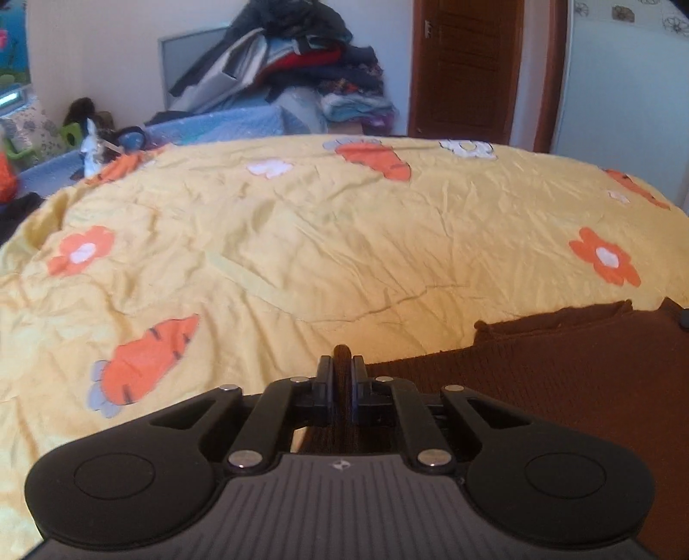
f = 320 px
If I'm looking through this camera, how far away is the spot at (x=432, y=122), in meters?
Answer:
2.122 meters
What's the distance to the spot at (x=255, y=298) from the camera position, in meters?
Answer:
0.220 meters
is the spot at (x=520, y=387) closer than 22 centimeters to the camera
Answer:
yes
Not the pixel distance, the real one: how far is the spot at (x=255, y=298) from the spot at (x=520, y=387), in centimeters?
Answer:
17.8 centimeters
